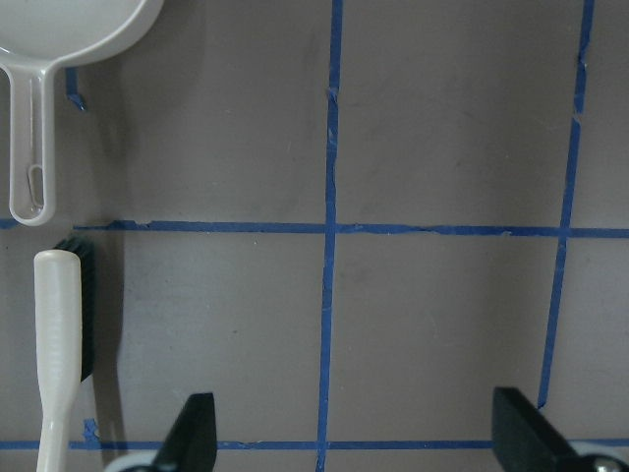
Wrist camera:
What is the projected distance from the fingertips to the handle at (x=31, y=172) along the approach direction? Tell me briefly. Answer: The approach-axis offset between the TCP and the handle at (x=31, y=172) is 23.6 cm.
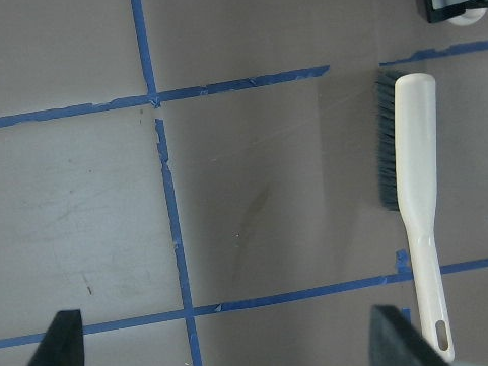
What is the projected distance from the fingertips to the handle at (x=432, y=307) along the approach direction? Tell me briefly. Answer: The approach-axis offset between the TCP and the handle at (x=432, y=307) is 27.8 cm.
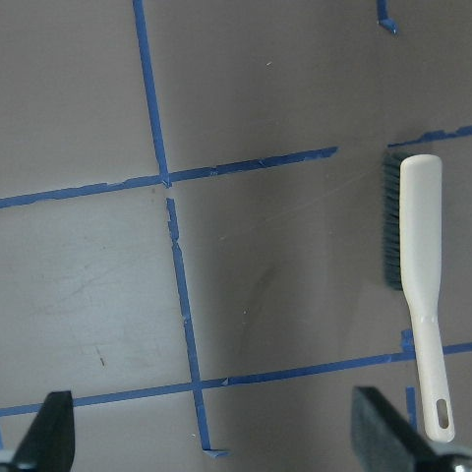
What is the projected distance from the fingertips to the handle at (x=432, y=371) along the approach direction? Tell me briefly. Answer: The approach-axis offset between the TCP and the handle at (x=432, y=371) is 27.7 cm.
